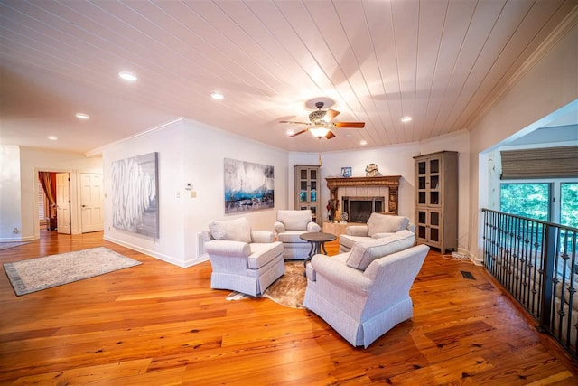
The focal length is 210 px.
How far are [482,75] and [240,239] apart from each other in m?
3.41

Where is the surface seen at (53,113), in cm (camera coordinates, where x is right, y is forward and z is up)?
(-359, 315, 121)

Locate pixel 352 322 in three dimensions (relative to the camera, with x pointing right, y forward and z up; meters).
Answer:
(0.53, 1.72, -1.08)

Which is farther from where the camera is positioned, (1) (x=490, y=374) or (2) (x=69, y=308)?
(2) (x=69, y=308)

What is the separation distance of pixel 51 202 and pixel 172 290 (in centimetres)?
761

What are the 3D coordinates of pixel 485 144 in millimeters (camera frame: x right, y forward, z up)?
(2978, 3129, 739)

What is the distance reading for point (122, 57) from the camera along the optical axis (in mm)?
1838

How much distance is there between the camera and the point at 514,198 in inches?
161

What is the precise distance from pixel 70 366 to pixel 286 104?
3217 millimetres

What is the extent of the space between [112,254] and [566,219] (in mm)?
8714

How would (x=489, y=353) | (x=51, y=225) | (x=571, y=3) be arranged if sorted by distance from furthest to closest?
(x=51, y=225), (x=489, y=353), (x=571, y=3)

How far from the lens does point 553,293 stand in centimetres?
188

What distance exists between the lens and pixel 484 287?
2721 millimetres

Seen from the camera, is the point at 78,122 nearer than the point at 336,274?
No

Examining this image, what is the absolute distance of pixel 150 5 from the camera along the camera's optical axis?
1326 mm

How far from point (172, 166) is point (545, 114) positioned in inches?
182

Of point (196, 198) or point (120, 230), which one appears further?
point (120, 230)

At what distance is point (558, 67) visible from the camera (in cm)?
161

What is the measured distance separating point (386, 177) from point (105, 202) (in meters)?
7.22

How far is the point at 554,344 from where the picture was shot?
172 cm

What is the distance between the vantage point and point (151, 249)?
406 centimetres

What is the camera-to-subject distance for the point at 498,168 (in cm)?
393

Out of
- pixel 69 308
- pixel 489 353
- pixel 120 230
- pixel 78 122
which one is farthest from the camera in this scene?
pixel 120 230
